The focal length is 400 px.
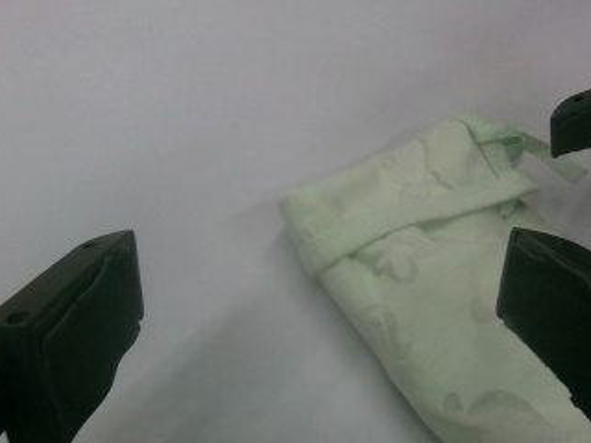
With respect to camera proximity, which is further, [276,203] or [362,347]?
[276,203]

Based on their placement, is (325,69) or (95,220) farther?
(325,69)

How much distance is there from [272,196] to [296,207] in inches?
1.37

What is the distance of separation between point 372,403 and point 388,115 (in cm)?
15.0

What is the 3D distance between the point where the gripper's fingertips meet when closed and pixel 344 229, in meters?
0.032

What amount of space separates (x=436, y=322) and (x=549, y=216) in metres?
0.108

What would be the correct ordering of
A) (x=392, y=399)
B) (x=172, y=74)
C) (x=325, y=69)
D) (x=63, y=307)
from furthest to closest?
(x=325, y=69) > (x=172, y=74) > (x=392, y=399) > (x=63, y=307)

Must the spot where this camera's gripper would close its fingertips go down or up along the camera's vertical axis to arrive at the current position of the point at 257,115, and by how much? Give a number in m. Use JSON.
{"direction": "up", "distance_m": 0.062}

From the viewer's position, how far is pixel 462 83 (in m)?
0.252

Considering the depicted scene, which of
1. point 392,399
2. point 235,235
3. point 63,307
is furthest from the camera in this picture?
point 235,235

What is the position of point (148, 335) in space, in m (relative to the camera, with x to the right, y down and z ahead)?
(-0.050, 0.038, 0.133)

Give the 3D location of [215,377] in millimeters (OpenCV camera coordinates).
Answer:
(-26, 51, 129)

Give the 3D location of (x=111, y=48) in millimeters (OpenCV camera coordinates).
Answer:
(-102, -96, 218)

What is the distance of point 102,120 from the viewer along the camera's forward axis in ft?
0.610

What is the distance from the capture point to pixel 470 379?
12.1cm

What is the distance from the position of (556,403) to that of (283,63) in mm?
205

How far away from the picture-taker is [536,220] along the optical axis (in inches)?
7.19

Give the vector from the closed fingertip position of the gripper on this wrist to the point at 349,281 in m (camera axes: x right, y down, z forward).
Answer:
(0.013, 0.013, 0.022)

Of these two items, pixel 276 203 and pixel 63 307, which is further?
pixel 276 203

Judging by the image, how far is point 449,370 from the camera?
0.398 ft

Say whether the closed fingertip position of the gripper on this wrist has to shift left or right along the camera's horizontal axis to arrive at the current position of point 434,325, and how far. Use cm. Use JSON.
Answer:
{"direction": "right", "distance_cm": 3.8}

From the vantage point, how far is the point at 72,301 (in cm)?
6.7

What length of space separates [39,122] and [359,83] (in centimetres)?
16.8

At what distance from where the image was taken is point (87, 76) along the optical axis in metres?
0.201

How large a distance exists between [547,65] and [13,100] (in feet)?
1.082

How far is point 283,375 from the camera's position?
13.4cm

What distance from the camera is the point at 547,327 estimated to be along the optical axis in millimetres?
77
